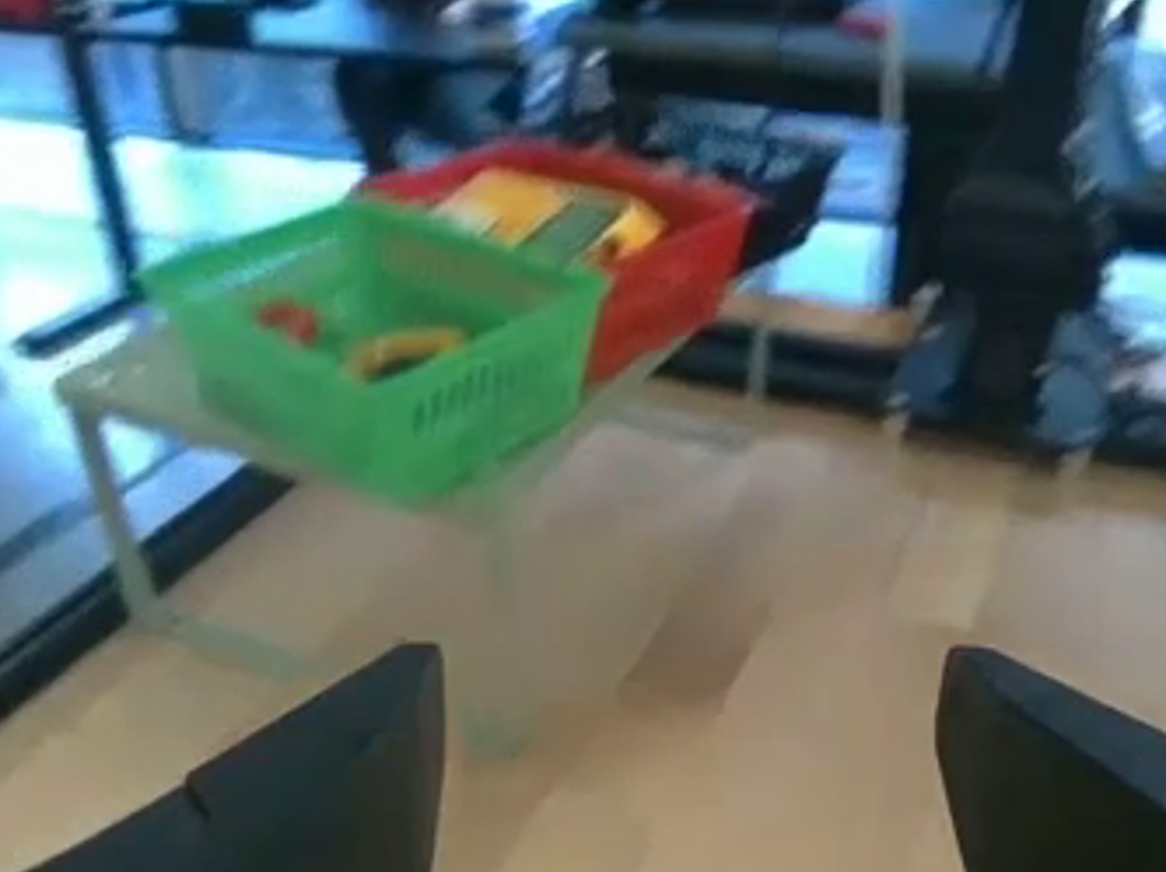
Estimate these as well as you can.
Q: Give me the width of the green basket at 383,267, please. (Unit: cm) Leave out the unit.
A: 17.4
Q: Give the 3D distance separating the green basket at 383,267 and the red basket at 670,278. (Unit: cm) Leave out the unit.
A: 12.5
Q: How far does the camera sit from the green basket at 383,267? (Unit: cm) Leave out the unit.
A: 49.2
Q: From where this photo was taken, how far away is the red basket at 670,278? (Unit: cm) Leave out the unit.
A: 47.2
